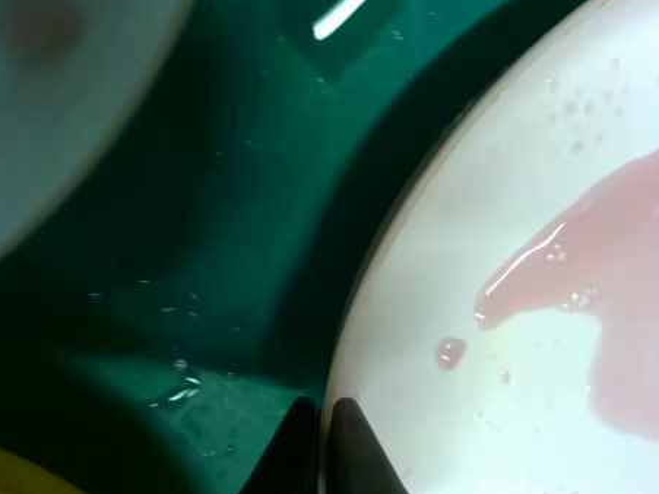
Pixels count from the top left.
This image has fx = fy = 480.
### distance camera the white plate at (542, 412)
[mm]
Around 113mm.

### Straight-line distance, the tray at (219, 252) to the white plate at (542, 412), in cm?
Straight line: 8.5cm.

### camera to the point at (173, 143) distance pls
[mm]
The camera is 83mm from the point at (173, 143).

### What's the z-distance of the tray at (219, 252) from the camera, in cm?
Looks like 9.1cm.

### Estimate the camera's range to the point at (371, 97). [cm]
8.7cm from the camera.

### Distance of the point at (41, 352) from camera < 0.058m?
no

